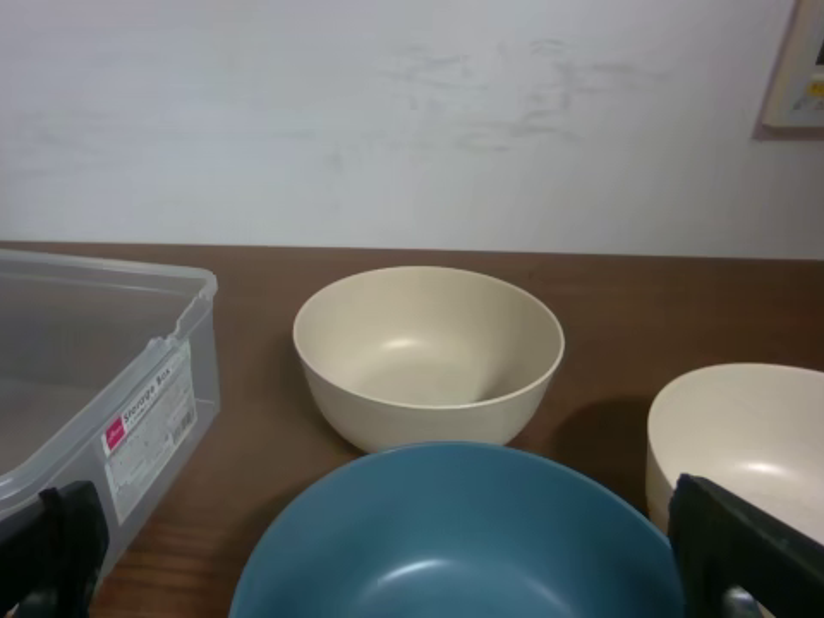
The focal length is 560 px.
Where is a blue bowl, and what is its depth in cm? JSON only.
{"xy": [448, 529], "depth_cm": 26.4}
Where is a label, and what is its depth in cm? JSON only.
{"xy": [143, 436], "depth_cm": 27.0}
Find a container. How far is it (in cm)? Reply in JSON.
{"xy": [66, 340], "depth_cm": 37.9}
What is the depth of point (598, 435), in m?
0.365
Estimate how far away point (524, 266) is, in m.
0.597
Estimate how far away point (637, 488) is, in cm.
32.5
